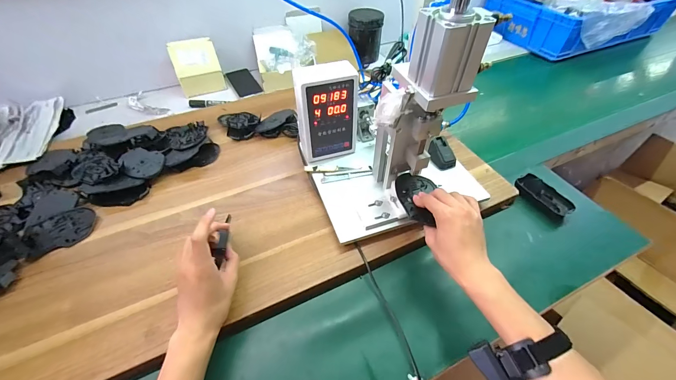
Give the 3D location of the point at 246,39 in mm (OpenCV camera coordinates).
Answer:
(-300, -494, 964)

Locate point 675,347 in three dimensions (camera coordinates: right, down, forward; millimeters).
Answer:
(843, 393, 735)

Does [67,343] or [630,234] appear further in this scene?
[630,234]

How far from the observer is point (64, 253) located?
0.496m

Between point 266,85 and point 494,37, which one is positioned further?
point 494,37

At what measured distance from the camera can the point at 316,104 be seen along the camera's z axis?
1.725 ft

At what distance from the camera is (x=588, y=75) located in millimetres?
1125

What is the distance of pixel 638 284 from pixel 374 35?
106.1 cm

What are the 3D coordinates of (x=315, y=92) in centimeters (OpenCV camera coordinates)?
(-3.8, -17.0, 51.2)

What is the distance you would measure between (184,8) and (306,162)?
2.192ft

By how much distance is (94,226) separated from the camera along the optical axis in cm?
53.7

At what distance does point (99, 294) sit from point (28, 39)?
75.6 cm

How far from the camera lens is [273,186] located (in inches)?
24.21

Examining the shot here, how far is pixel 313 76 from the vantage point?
1.663ft

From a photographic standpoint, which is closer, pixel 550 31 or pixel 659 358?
pixel 659 358

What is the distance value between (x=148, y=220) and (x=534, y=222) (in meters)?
0.737

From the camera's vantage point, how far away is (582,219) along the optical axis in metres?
0.567

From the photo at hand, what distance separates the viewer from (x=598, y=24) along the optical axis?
0.915 m

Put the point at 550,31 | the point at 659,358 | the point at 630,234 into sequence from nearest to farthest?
the point at 630,234
the point at 659,358
the point at 550,31

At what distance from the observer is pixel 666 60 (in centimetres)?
160.6

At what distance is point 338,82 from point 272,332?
42.1 centimetres

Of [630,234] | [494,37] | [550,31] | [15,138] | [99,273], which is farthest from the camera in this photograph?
[494,37]

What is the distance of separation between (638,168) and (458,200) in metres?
1.102
